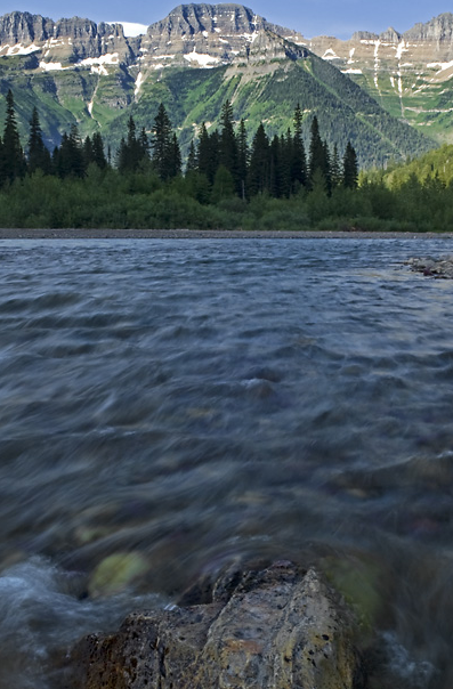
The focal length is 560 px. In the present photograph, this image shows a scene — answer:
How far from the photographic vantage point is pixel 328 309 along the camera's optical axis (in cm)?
1413

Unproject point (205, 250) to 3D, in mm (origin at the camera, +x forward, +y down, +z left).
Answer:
(34029, -5481, 1221)

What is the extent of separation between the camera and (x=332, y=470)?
5.00 metres

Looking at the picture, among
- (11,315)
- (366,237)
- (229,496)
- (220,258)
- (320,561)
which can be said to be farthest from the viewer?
(366,237)

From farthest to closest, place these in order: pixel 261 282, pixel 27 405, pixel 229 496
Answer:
pixel 261 282 > pixel 27 405 > pixel 229 496

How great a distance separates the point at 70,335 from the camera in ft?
36.0

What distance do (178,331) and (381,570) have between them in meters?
8.31

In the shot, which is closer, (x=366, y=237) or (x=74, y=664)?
(x=74, y=664)

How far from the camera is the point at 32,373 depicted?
8.41 metres

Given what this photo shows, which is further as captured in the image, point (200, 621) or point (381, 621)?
point (381, 621)

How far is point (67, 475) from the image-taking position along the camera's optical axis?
5071 millimetres

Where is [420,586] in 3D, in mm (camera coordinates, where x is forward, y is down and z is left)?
(3297, 1479, -1186)

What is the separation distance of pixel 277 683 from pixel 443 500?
9.14 ft

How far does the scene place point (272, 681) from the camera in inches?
81.6

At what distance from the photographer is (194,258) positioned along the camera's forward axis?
28.3 meters

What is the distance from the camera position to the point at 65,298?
1496 centimetres

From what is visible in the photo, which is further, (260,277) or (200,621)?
(260,277)

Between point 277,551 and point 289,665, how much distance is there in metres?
1.52

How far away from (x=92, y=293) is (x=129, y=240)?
2787 centimetres

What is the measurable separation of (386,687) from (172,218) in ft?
181

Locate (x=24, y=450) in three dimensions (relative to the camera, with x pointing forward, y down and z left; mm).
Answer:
(5653, 1080, 2064)

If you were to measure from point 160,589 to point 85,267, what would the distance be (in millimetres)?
20723

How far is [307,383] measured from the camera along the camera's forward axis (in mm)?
7688
